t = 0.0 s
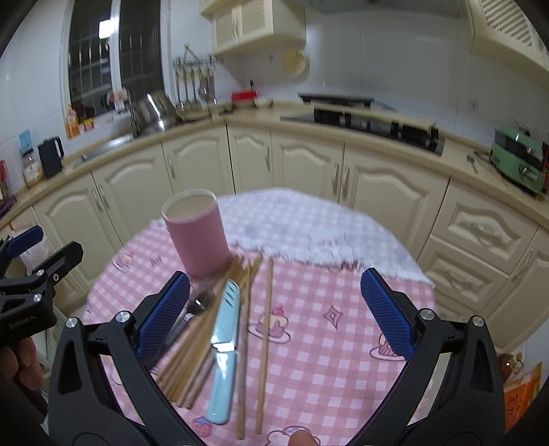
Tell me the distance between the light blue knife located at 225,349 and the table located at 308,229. It comes to 261 mm.
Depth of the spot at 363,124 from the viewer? Roughly 751 mm.
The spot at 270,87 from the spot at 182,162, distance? Just about 1010 mm.
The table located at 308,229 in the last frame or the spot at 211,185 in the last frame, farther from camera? The spot at 211,185 in the last frame sits farther back.
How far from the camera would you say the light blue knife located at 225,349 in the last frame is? It's 201 mm away.
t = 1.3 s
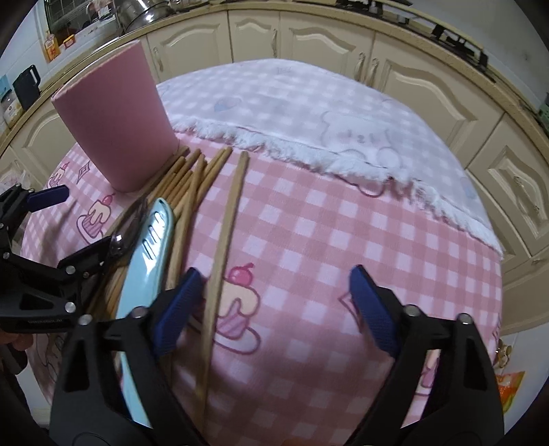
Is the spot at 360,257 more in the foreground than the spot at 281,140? yep
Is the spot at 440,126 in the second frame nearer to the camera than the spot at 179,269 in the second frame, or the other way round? I'd say the spot at 179,269 in the second frame.
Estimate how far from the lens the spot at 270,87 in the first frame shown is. 1579 mm, roughly.
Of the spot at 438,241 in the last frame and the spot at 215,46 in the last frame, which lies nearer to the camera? The spot at 438,241 in the last frame, I think.
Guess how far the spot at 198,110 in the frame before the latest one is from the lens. It's 1581 mm away.
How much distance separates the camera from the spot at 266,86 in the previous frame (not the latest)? The depth is 1610 mm.
